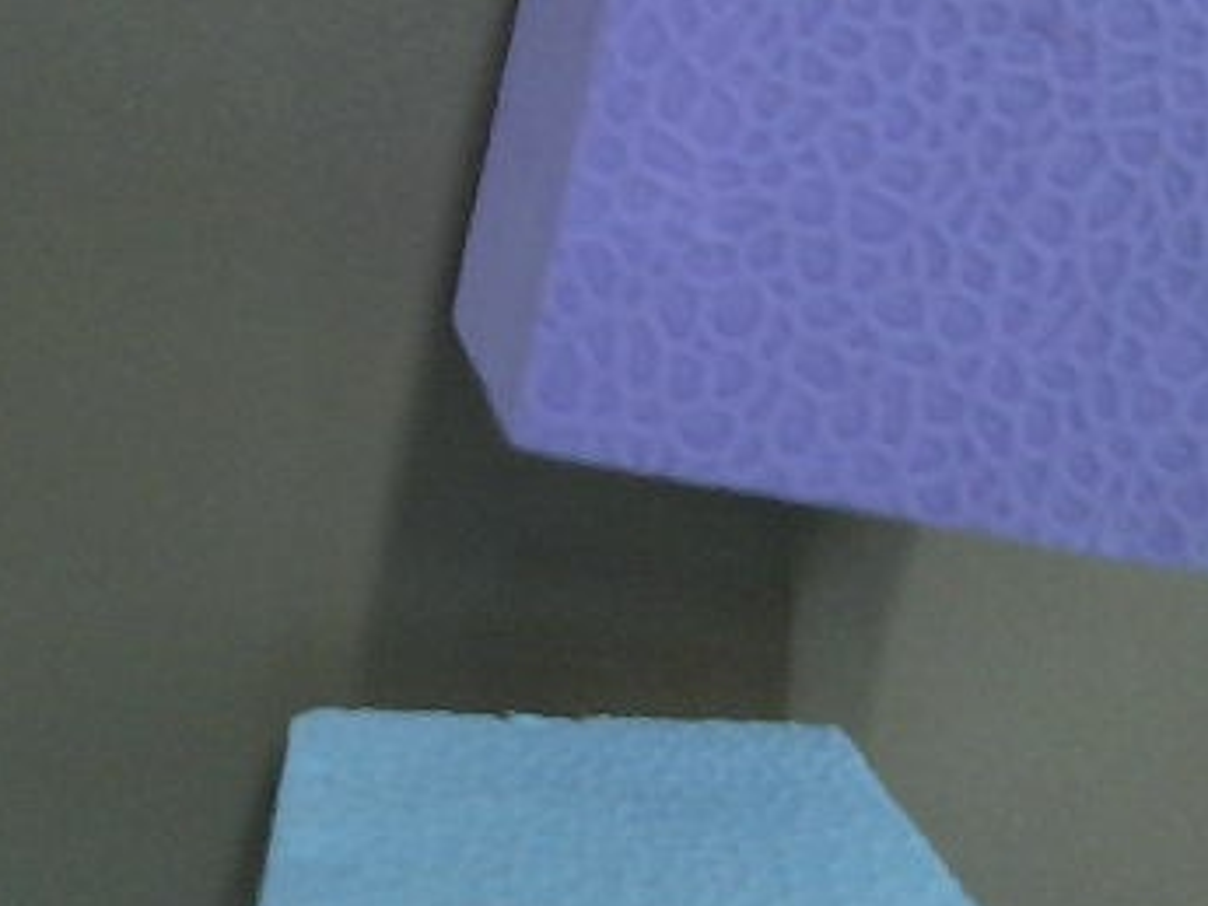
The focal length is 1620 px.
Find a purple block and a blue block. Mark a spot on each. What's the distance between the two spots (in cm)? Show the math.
Purple block: at (936, 54), depth ~ 12.3 cm
Blue block: at (495, 886), depth ~ 13.1 cm
Offset in the image plane ~ 7.5 cm
Depth offset = 13.1 - 12.3 = 0.8 cm
Straight-line distance = sqrt(offset in the image plane**2 + depth offset**2) = sqrt(7.5**2 + 0.8**2) = 7.5 cm
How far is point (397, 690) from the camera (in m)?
0.19
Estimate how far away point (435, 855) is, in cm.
13.6
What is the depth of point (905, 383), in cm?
12.6
